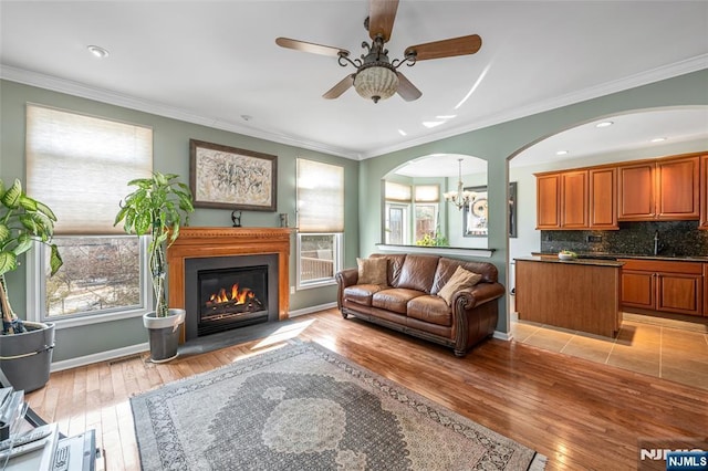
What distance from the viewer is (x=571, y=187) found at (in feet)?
18.0

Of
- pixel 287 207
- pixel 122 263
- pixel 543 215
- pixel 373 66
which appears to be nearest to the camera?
pixel 373 66

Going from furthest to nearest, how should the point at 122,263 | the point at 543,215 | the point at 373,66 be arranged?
the point at 543,215 → the point at 122,263 → the point at 373,66

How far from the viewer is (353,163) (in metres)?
5.59

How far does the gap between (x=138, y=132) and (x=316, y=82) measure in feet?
6.98

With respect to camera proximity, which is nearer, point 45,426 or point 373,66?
point 45,426

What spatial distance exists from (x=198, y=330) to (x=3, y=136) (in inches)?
103

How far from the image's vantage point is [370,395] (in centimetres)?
243

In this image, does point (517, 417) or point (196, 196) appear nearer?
point (517, 417)

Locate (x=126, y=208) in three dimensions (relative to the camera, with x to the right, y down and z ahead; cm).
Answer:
(-223, -27, 292)

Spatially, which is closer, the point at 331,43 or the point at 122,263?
the point at 331,43

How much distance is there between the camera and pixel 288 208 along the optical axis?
4.64 metres

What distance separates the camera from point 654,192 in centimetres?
476

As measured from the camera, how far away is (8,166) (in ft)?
8.75

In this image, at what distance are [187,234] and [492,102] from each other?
3846 millimetres

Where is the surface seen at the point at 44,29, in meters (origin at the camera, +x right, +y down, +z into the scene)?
(-2.23, -1.49, 2.15)

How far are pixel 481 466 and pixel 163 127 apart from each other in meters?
4.34

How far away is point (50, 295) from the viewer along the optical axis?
2904 millimetres

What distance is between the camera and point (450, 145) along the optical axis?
429 centimetres

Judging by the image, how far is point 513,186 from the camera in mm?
6500

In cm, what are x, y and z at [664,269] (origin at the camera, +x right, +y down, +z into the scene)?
(477, 52, 458)

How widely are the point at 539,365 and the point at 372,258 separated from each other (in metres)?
2.66

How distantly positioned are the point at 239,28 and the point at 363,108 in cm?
165
